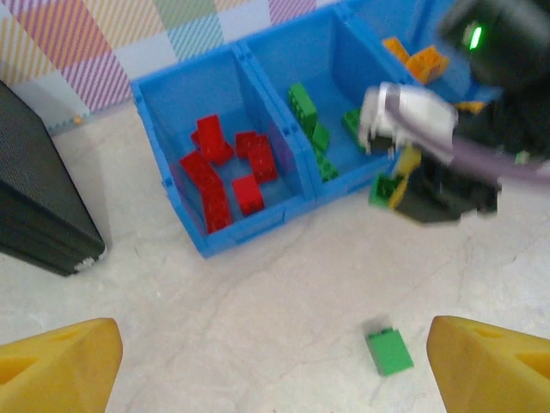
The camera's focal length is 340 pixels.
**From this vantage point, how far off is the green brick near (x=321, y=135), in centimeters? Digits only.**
47.8

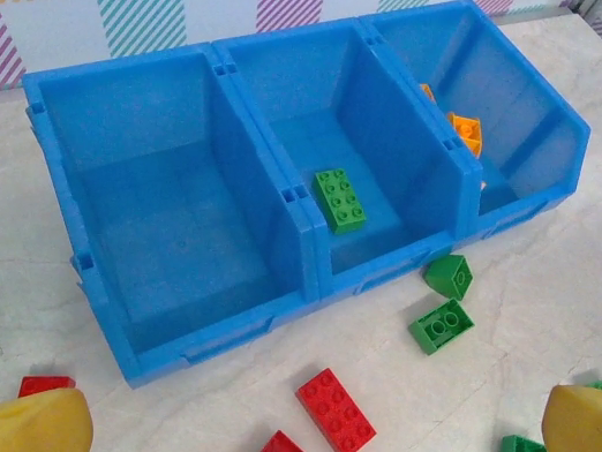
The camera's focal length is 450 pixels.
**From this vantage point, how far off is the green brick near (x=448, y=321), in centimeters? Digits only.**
42.1

